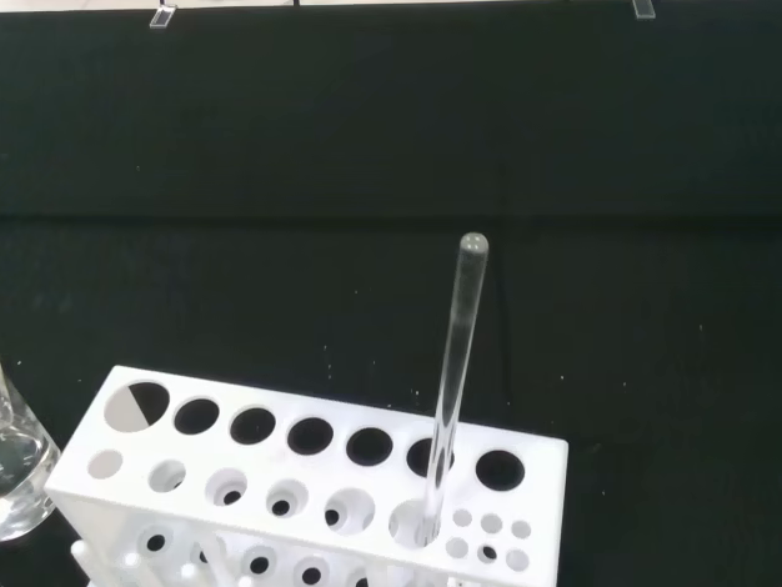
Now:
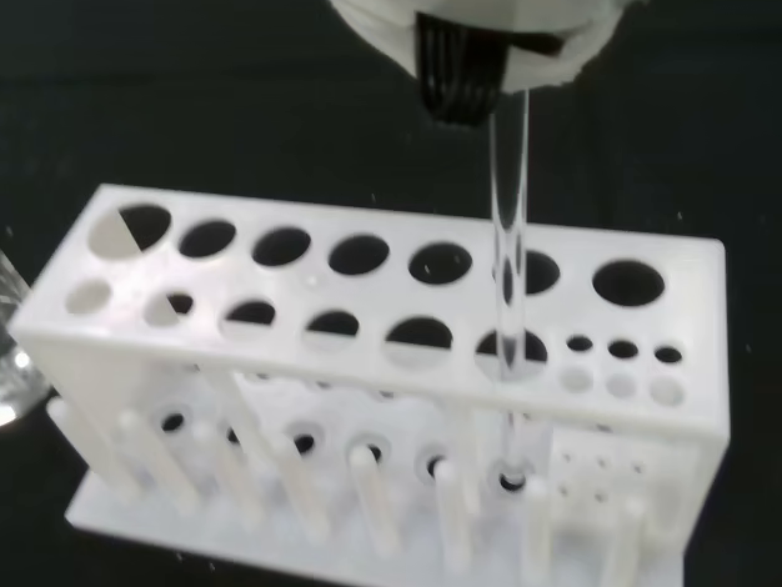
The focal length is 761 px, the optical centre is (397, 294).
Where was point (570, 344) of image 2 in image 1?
[456, 518]
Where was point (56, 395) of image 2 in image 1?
[61, 514]
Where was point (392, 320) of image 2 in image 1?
[332, 492]
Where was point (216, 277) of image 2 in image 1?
[203, 451]
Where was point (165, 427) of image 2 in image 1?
[150, 547]
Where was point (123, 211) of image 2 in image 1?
[131, 386]
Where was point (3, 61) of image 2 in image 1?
[9, 194]
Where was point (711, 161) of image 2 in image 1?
[590, 329]
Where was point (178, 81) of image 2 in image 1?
[164, 225]
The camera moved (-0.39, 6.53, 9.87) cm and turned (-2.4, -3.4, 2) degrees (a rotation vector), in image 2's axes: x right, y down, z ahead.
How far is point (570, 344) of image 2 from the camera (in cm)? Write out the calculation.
Same point in image 1: (456, 518)
Lens distortion: small
Corrected for the turn = (456, 518) rotated by (2.4, 3.4, -2) degrees = (508, 482)
Disparity in y = 482 − 344 = 138 px
Pixels from centre = 482 − 294 = 188 px
Depth = (focal length × move down − pixels from centre × move ahead) / disparity = (761 × 6.53 − 188 × 9.87) / 138 = (4969.33 − 1855.56) / 138 = 3113.77 / 138 = 22.6 cm
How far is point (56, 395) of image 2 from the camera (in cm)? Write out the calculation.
Same point in image 1: (61, 514)
Lens distortion: small
Corrected for the turn = (61, 514) rotated by (2.4, 3.4, -2) degrees = (124, 486)
Disparity in y = 486 − 395 = 91 px
Pixels from centre = 486 − 294 = 192 px
Depth = (focal length × move down − pixels from centre × move ahead) / disparity = (761 × 6.53 − 192 × 9.87) / 91 = (4969.33 − 1895.04) / 91 = 3074.29 / 91 = 33.8 cm
